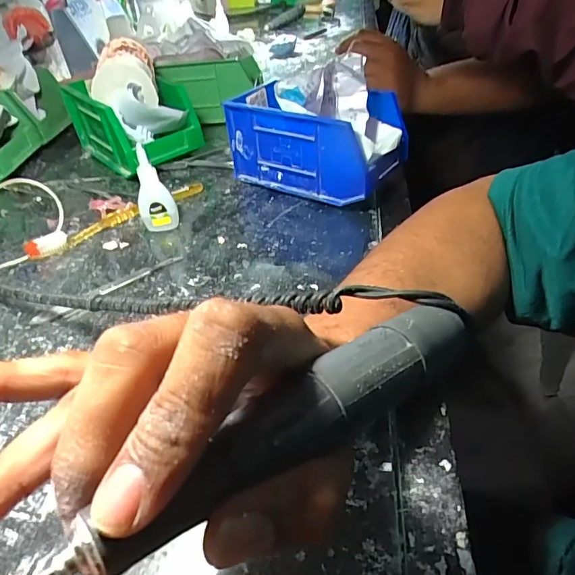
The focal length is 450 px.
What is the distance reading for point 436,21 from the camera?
471 millimetres

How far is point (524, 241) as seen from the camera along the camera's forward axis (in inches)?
11.52

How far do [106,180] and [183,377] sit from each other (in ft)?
1.663

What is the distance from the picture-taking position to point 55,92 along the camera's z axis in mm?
663

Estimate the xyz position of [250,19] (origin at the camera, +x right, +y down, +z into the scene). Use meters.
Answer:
(-0.108, -0.771, 1.310)

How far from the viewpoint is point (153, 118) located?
1.732ft

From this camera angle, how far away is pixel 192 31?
61.7cm

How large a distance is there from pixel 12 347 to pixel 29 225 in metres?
0.190

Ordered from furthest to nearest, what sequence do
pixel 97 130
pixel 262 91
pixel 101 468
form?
pixel 97 130 > pixel 262 91 > pixel 101 468

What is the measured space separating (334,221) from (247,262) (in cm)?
9.8

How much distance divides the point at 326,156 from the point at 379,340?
312 mm

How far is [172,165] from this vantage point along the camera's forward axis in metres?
0.556

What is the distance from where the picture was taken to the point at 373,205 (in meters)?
0.454

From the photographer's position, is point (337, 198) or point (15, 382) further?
point (337, 198)

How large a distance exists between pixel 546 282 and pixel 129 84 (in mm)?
465

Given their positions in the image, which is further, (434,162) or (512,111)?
(434,162)

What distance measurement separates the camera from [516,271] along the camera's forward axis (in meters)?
0.305

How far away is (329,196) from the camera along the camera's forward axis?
454 mm

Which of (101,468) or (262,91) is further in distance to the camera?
(262,91)

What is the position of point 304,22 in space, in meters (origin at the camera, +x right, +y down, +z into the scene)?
(0.042, -0.666, 1.143)

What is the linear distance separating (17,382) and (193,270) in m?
0.262

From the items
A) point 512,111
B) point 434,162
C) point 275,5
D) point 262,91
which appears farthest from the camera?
point 275,5

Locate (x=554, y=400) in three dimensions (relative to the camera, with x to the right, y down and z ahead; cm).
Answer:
(69.1, 29.3, 117.7)
